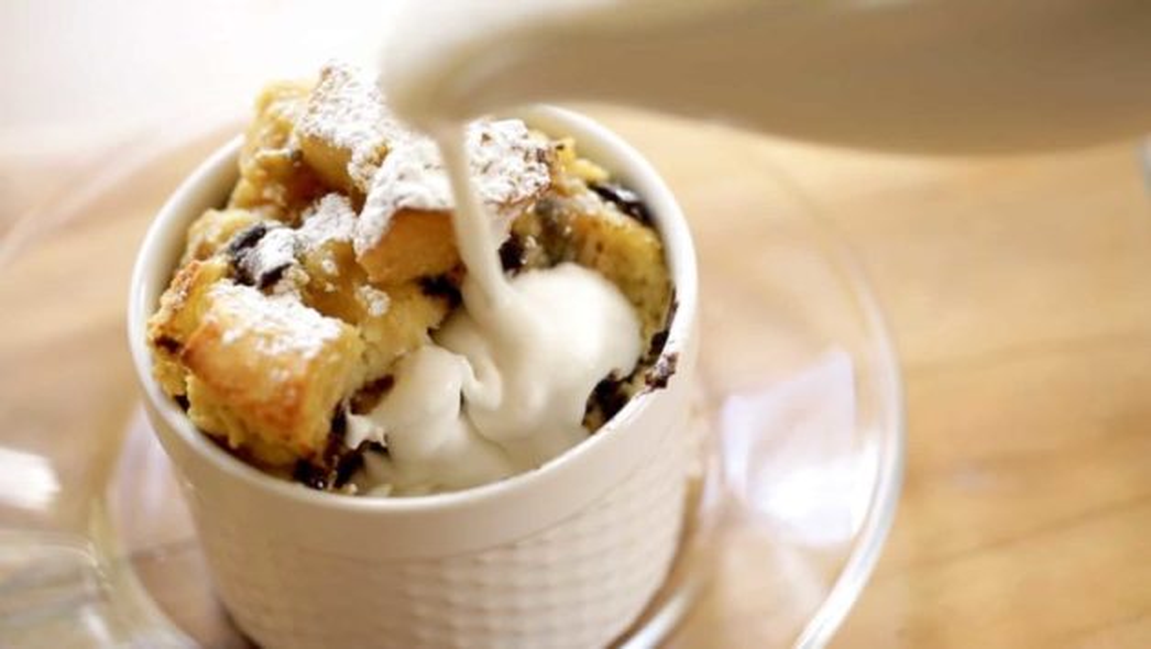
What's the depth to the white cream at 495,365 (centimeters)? In this image, the depth of the white cream at 495,365 is roughly 35.3 cm.
